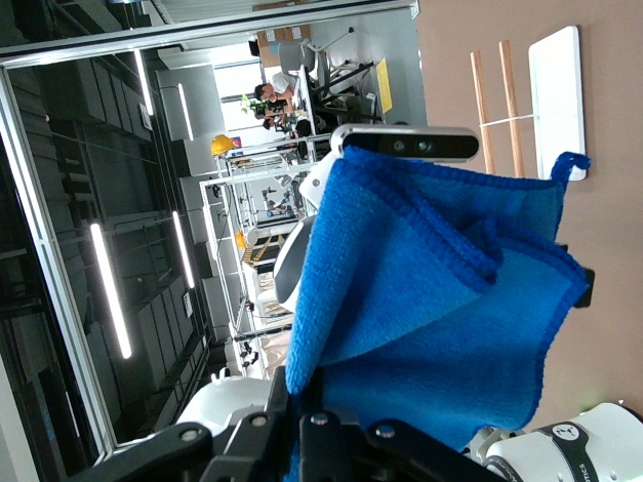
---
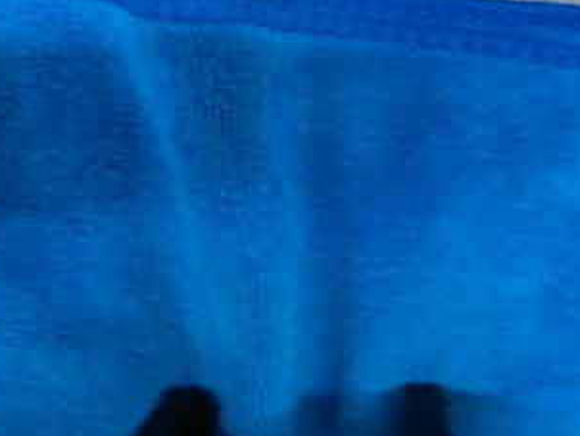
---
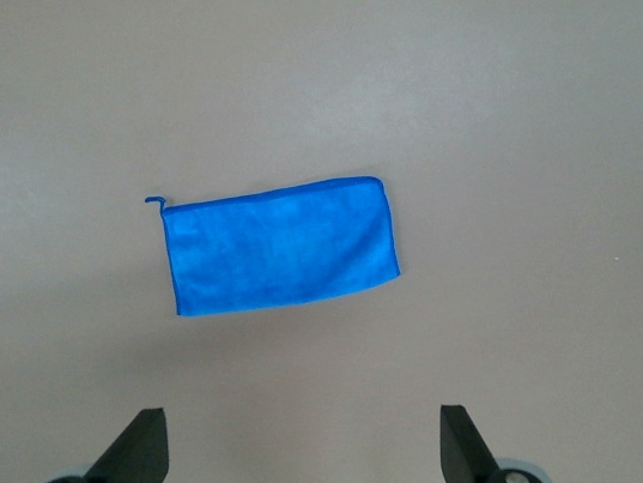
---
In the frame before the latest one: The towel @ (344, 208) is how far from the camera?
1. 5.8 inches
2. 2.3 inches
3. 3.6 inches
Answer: 1. 5.8 inches
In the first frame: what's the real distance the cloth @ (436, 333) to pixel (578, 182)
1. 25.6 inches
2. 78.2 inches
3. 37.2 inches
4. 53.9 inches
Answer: 1. 25.6 inches
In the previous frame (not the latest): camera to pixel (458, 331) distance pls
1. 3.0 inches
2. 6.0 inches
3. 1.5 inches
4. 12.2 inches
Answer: 2. 6.0 inches
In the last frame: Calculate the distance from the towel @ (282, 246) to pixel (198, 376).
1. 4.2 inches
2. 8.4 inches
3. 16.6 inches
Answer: 2. 8.4 inches
